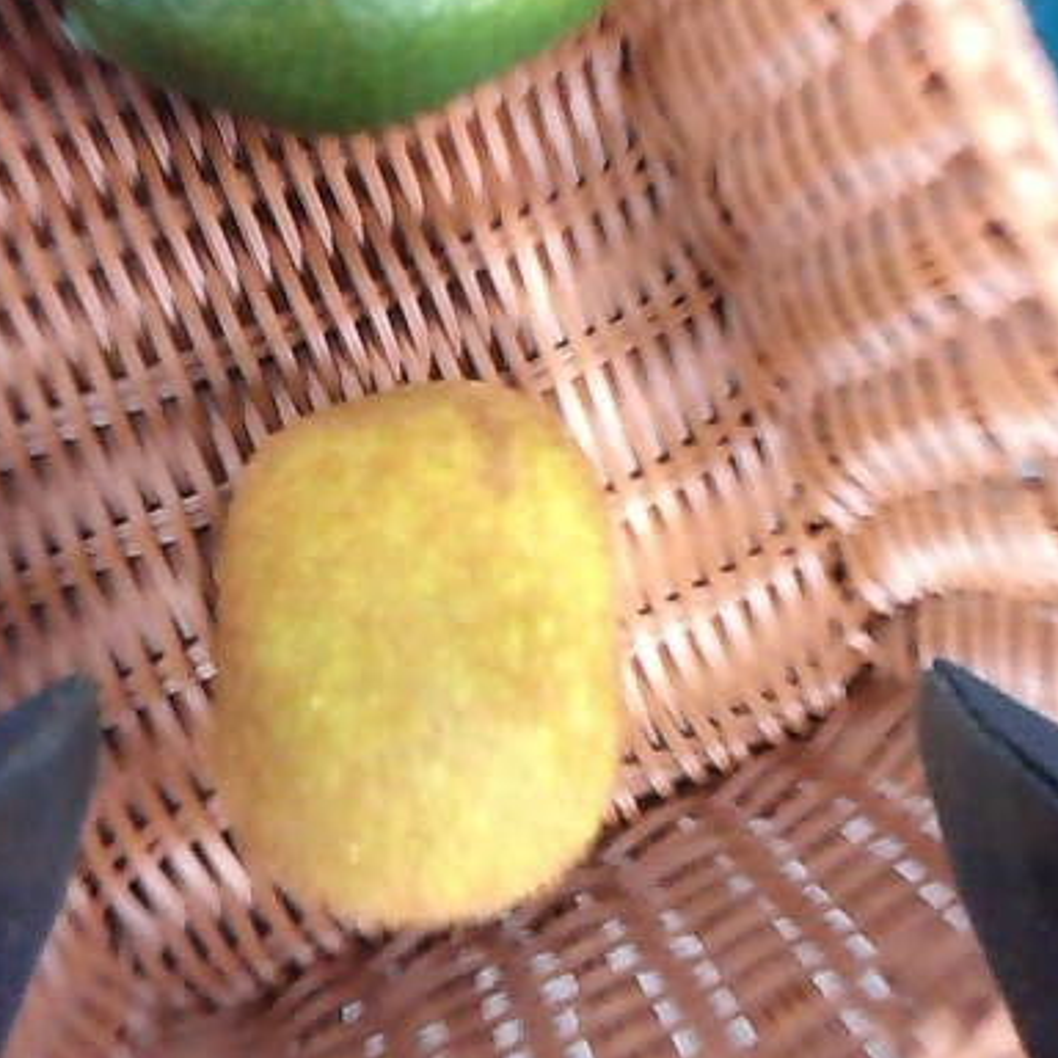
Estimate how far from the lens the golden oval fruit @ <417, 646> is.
The camera is 15.0 cm from the golden oval fruit @ <417, 646>.
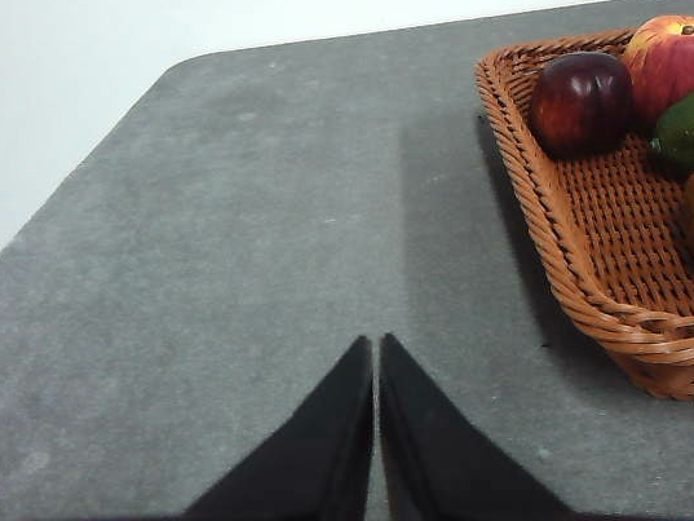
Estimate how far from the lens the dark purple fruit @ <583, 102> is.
The camera is 34.6 cm from the dark purple fruit @ <583, 102>.
